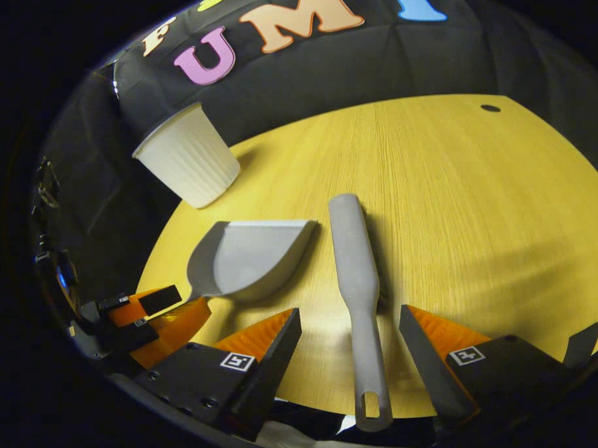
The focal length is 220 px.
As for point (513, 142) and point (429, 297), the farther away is point (513, 142).
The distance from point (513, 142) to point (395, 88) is 39.0 centimeters.
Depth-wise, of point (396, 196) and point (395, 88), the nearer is point (396, 196).
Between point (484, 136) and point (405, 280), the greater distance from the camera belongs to point (484, 136).
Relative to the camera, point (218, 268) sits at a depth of 31.9 centimeters.
